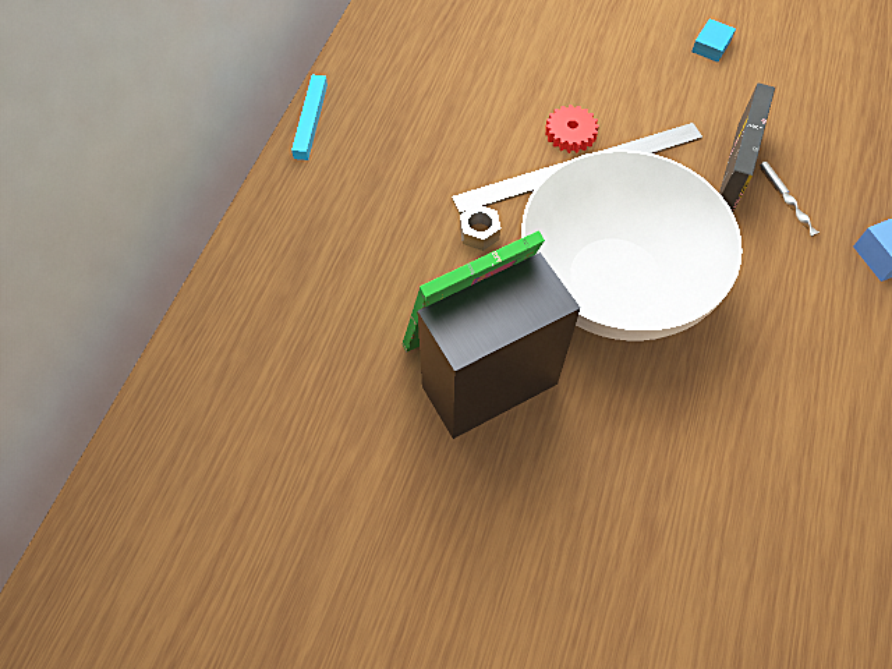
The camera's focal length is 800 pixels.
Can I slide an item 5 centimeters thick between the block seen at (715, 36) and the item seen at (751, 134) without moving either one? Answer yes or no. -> Yes.
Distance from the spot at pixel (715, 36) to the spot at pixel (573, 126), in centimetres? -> 18 centimeters.
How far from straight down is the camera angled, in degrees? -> 28°.
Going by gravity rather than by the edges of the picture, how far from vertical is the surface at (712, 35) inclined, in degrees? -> 90°.
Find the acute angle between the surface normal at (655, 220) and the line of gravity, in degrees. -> 39°.
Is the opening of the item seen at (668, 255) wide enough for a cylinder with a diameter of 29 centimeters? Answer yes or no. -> No.
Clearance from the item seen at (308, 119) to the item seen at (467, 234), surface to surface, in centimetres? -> 16 centimeters.
